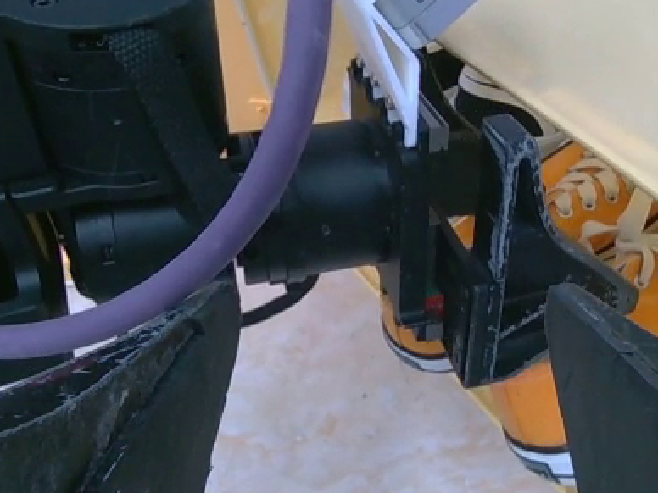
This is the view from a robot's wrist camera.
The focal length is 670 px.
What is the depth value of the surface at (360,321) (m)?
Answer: about 0.600 m
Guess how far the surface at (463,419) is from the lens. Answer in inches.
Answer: about 21.0 in
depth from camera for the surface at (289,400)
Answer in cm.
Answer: about 57.1 cm
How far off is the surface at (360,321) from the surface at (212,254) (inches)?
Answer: about 17.7 in
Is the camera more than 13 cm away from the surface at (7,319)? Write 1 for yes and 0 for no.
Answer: 1
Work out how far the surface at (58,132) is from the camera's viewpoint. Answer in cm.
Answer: about 18.5 cm
